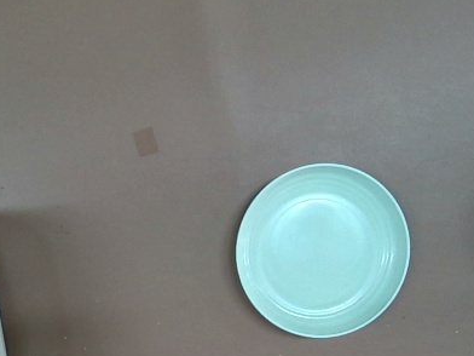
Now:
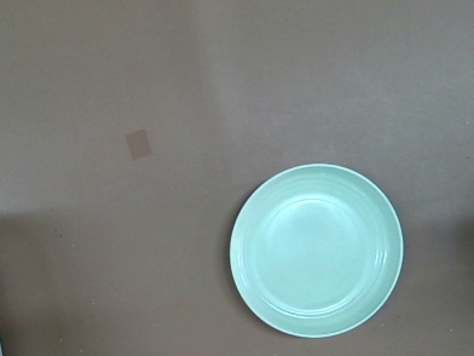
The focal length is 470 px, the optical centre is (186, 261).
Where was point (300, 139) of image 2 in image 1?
[307, 139]
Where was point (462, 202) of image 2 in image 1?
[469, 204]
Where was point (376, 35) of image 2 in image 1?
[385, 35]
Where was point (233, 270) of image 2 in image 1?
[239, 269]
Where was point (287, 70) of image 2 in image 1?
[295, 70]
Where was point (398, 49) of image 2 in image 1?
[407, 49]
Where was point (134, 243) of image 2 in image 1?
[140, 241]
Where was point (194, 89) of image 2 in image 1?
[201, 87]
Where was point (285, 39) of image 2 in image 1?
[294, 38]
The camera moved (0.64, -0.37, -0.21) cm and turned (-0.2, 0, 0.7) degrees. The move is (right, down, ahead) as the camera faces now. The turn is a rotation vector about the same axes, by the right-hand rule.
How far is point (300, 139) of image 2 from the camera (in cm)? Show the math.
In image 1: (307, 139)
Lens distortion: small
Corrected for the turn = (307, 139) rotated by (0.2, 0, -0.7) degrees = (306, 136)
Disparity in x = 306 - 300 = 6 px, too small to triangulate
Depth ≈ 54.4 cm
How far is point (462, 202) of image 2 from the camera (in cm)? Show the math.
In image 1: (469, 204)
Lens distortion: small
Corrected for the turn = (469, 204) rotated by (0.2, 0, -0.7) degrees = (468, 199)
Disparity in x = 468 - 462 = 6 px, too small to triangulate
Depth ≈ 55.0 cm
